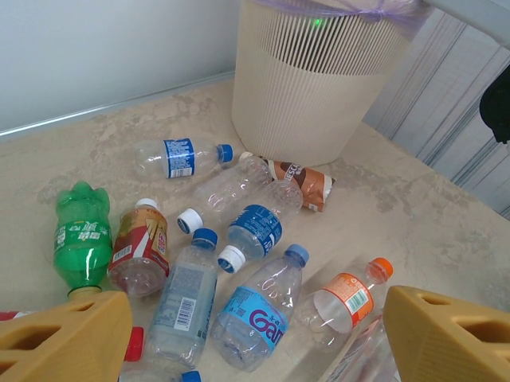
### Suppose a sheet of paper hides the photo's right half. Would most of the green bottle near [82, 255] be hidden?
No.

### Which way, right or left, should the green bottle near [82, 255] be pushed, as seen from the camera, to bring it to the middle of the picture?
Right.

